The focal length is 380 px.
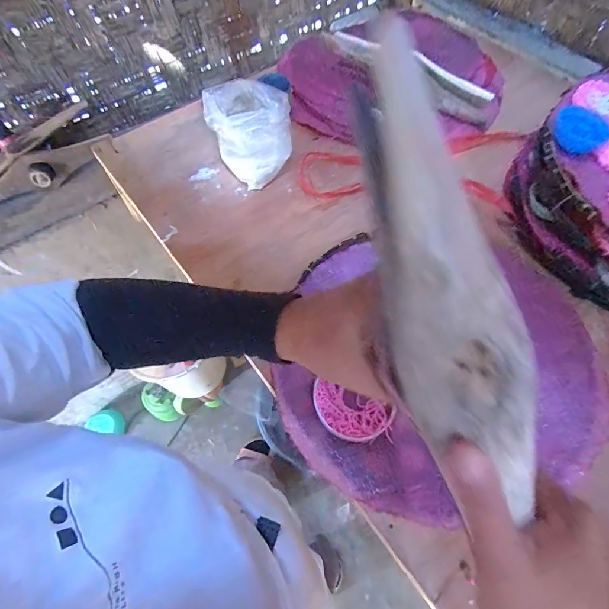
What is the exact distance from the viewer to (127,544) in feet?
0.721

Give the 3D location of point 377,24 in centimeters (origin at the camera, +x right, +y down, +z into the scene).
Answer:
(19.2, -73.1, 100.4)

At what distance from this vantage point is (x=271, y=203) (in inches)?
21.73

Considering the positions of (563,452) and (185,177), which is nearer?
(563,452)

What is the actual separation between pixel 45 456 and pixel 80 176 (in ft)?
2.296

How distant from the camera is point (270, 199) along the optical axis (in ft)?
1.825

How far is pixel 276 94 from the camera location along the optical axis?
53.8cm

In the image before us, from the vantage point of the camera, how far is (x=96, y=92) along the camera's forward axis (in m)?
0.792

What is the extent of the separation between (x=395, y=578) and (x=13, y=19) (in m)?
1.505

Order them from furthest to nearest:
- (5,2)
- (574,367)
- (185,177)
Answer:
(5,2) → (185,177) → (574,367)

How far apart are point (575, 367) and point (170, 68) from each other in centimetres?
92.4

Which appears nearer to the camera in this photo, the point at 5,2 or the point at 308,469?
the point at 5,2

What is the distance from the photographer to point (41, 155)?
0.709 metres

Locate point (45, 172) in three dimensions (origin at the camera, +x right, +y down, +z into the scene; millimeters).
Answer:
(-495, -251, 727)

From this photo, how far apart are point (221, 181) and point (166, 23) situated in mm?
442

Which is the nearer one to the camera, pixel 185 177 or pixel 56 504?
pixel 56 504

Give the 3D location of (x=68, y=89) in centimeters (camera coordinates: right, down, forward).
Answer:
(-46.2, -41.9, 74.9)

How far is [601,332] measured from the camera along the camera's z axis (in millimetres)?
431

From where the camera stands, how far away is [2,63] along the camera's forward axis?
2.257ft

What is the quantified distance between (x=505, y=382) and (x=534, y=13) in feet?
3.354

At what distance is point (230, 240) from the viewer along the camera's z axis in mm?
528

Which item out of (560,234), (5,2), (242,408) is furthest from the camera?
(242,408)

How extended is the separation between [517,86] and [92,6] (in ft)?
2.556
